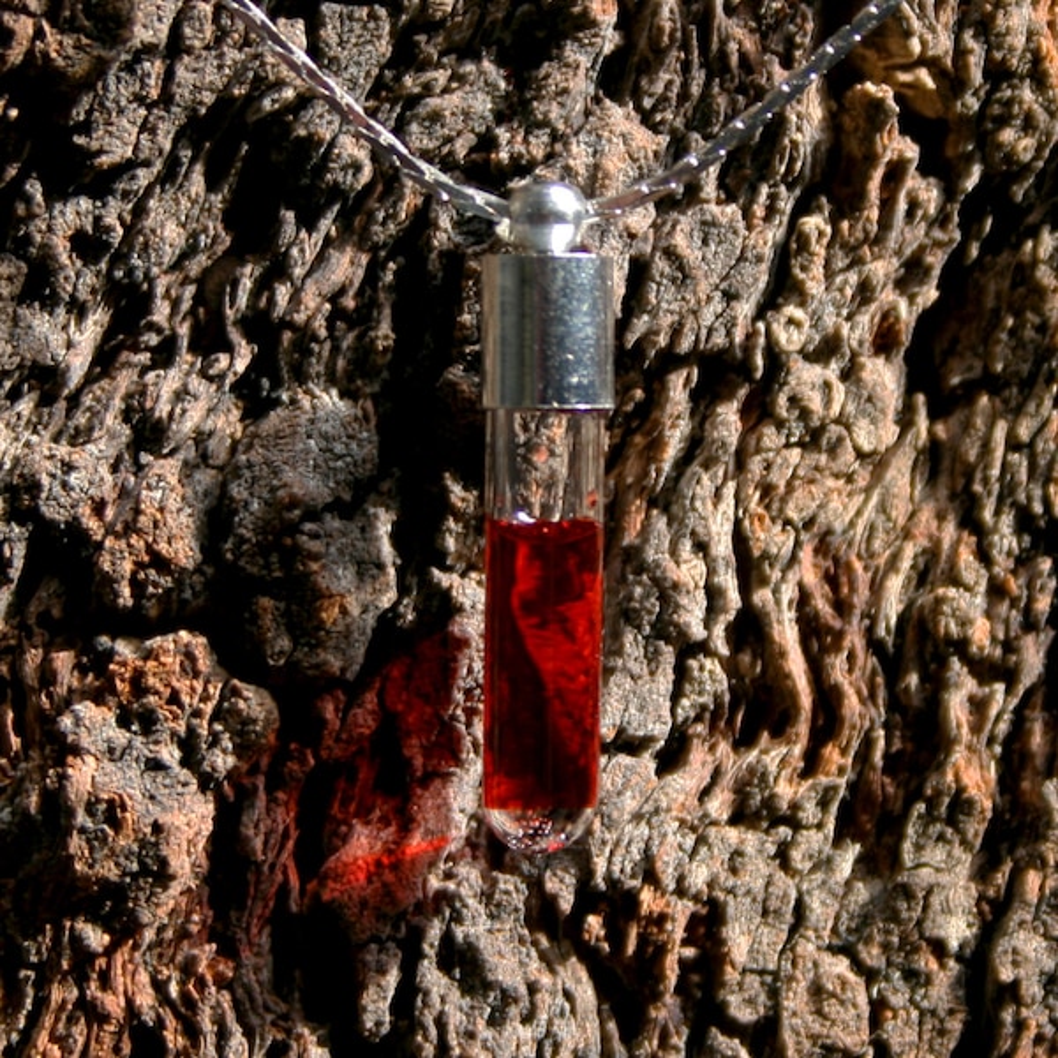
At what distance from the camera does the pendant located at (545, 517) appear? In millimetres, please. 140 millimetres.
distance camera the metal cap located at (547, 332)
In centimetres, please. 13.5 centimetres.
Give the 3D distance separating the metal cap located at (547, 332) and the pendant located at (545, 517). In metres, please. 0.012 metres.
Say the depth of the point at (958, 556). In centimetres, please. 15.9 centimetres.
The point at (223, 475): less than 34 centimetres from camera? Yes.
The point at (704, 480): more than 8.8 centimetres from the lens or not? Yes.
